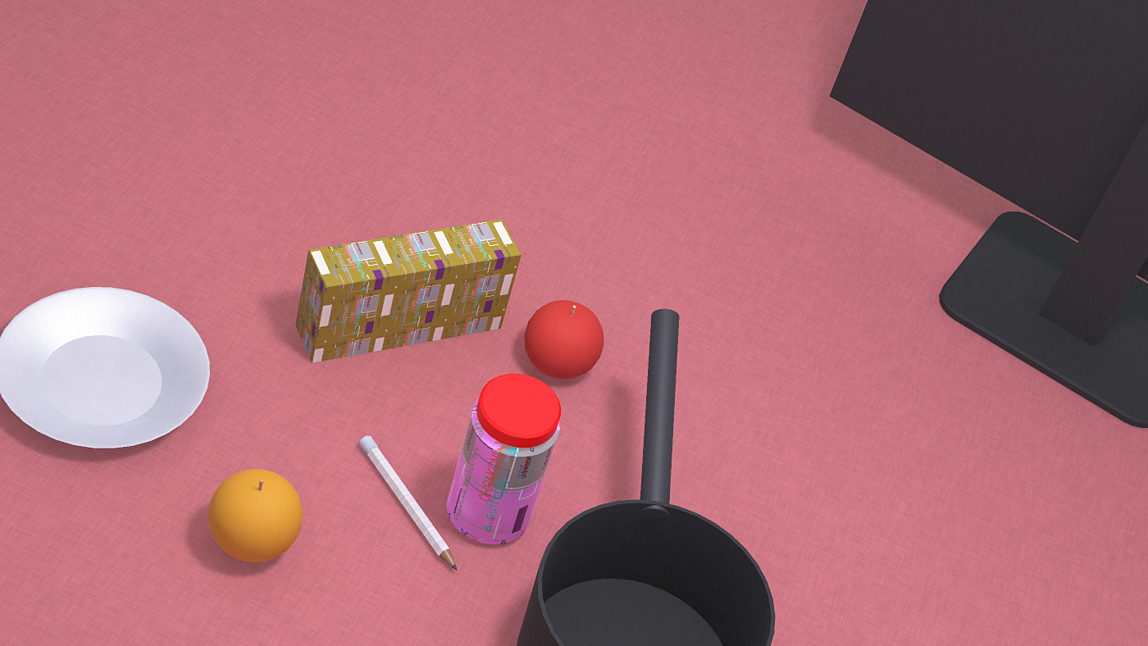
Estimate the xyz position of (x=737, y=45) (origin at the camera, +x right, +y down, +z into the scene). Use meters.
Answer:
(0.159, -0.270, 2.049)

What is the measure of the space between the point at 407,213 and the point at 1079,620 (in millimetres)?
647

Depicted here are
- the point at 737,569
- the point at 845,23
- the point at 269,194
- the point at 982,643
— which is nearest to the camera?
the point at 737,569

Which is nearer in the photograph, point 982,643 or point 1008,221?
point 982,643

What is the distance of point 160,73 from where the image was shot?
6.073 feet

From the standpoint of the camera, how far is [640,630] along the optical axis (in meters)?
1.555

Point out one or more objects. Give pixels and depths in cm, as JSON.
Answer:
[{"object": "box", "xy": [406, 289], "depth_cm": 164.3}, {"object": "plate", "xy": [102, 367], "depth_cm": 161.3}]

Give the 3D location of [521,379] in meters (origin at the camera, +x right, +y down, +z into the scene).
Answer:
(-0.038, 0.041, 1.522)

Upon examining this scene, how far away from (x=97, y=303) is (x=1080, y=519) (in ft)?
2.658

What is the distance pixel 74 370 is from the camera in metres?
1.606

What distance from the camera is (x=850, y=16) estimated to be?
2.119 m

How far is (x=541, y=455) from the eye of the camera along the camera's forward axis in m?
1.510

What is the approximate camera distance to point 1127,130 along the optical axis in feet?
5.725

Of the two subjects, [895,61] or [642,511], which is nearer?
[642,511]

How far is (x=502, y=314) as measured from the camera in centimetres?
171.8

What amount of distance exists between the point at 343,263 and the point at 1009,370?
0.597 metres

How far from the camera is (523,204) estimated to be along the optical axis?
1.837 meters

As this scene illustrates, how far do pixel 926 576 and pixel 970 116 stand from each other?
1.377 feet
